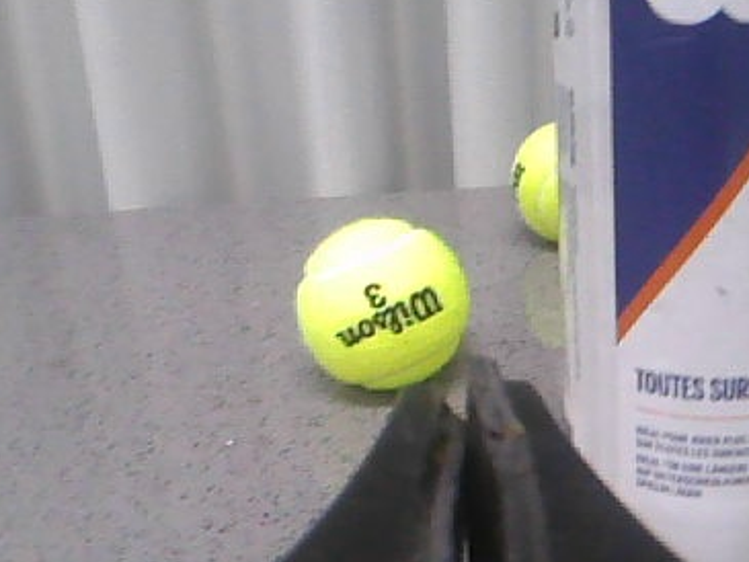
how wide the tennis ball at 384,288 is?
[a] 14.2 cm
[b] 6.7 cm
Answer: b
